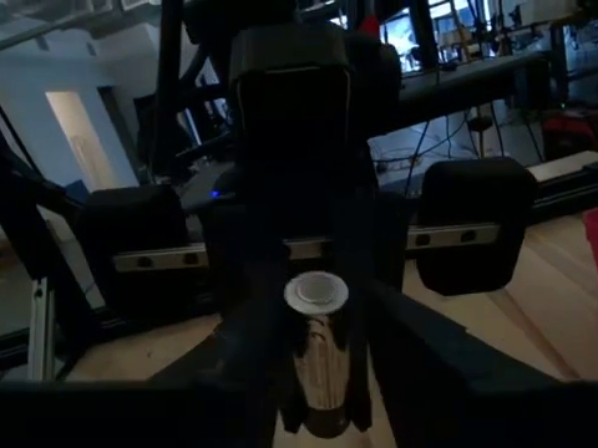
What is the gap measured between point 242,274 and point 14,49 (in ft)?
17.201

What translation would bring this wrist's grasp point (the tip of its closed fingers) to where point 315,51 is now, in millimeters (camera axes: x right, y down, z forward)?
(-1, -89, 56)

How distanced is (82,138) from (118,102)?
60.4cm

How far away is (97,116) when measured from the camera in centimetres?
462.6

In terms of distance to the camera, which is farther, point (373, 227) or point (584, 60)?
point (584, 60)

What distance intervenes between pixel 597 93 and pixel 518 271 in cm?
441.2

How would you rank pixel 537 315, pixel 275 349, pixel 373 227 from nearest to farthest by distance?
1. pixel 275 349
2. pixel 373 227
3. pixel 537 315

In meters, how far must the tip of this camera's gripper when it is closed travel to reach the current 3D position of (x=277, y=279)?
0.041

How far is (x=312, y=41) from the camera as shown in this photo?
0.170m

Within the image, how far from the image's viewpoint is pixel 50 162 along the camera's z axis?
4361 mm

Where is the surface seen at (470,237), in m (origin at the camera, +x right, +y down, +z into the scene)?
(0.075, 0.006, 0.179)

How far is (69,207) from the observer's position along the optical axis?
0.460 metres

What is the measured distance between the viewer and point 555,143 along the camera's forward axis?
8.221ft

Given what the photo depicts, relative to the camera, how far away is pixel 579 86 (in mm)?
3961

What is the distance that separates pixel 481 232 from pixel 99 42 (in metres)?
5.418

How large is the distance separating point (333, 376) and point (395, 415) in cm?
1.9

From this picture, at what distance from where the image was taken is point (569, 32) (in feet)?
12.897

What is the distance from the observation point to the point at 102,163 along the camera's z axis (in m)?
4.722

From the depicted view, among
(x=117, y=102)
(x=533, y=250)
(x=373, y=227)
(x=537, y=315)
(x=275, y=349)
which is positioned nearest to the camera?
(x=275, y=349)

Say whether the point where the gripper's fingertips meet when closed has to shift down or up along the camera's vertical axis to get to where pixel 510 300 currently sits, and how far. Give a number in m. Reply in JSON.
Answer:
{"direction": "down", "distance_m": 0.050}

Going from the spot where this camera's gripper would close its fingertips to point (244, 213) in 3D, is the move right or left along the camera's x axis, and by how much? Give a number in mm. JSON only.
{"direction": "left", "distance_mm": 30}

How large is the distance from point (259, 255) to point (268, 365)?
0.292 ft

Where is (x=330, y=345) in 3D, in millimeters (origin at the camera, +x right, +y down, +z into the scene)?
(7, 28, 92)

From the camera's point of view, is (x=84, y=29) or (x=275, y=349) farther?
(x=84, y=29)

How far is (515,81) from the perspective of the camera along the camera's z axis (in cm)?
78.6

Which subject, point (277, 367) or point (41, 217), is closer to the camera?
point (277, 367)

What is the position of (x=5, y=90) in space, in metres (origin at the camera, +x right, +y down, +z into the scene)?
(-3.048, -1.390, 4.077)
